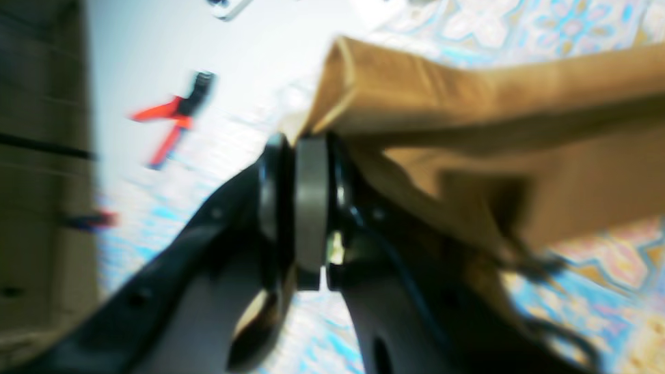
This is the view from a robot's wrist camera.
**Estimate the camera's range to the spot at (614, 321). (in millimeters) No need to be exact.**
Approximately 318 millimetres

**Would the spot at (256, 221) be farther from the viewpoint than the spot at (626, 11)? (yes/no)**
No

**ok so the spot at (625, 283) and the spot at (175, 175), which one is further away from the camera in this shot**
The spot at (175, 175)

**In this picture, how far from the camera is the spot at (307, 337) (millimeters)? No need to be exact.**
Approximately 440 millimetres

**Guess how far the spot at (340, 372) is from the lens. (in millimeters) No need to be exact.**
Approximately 417 millimetres

